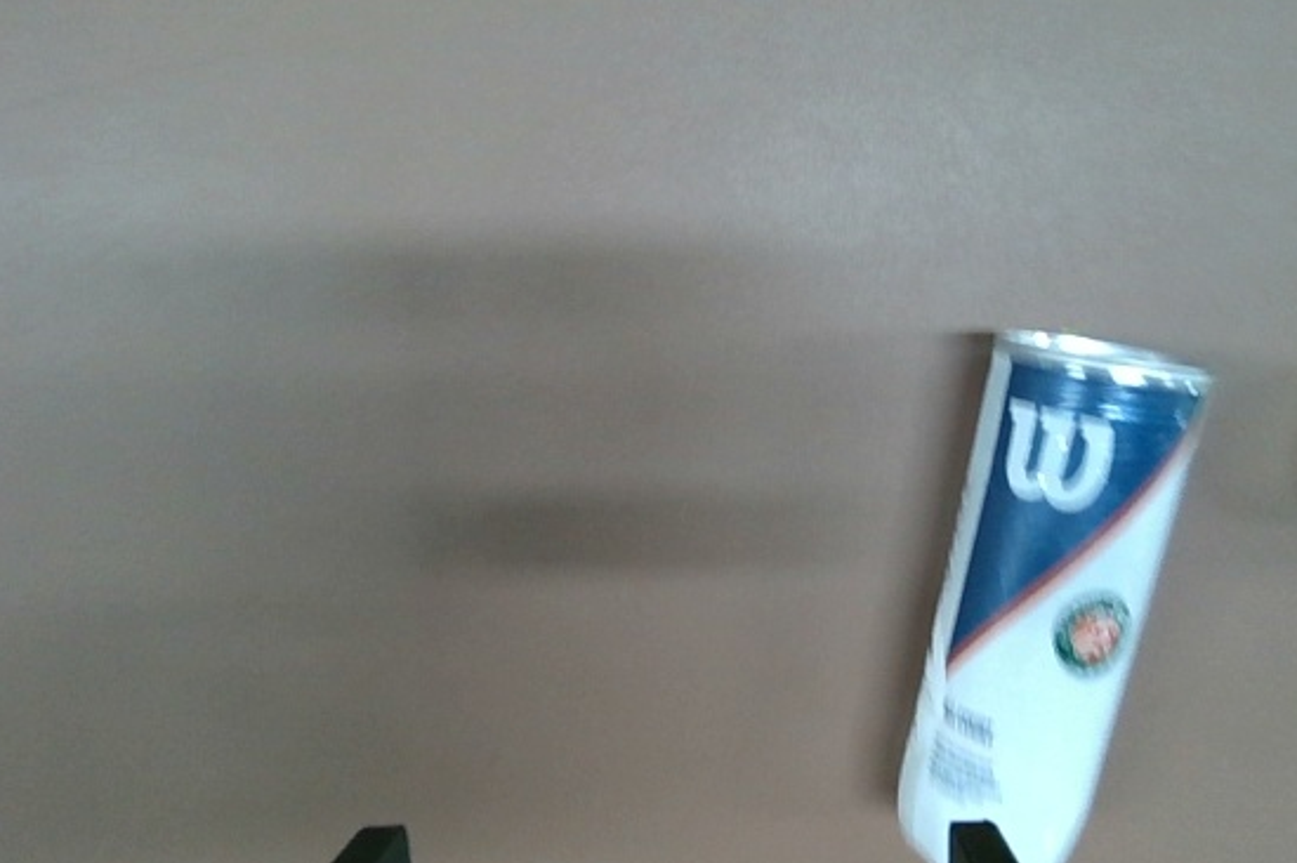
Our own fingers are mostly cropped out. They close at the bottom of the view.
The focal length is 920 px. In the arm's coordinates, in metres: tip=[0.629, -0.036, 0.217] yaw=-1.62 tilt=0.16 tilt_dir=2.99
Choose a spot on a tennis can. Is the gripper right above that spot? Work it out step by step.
Tennis can: at (1055, 607)
Spot straight below the gripper: (717, 509)
Offset right in the picture ≈ 0.117 m
Offset up in the picture ≈ -0.017 m
Picture right, in the arm's axes = (cos(yaw), sin(yaw)) = (cos(-1.62), sin(-1.62)) = (-0.049, -0.999)
Picture up, in the arm's axes = (-sin(yaw), cos(yaw)) = (0.999, -0.049)
Move = offset right * picture right + offset up * picture up = 0.117 * (-0.049, -0.999) + (-0.017) * (0.999, -0.049) = (-0.023, -0.116) m
New position = tip + move = (0.629, -0.036) + (-0.023, -0.116) = (0.606, -0.152) m
Length of the move = sqrt((-0.023)^2 + (-0.116)^2) = 0.118 m
Lined up (within 0.02 m)? 0.118 >= 0.02, so no
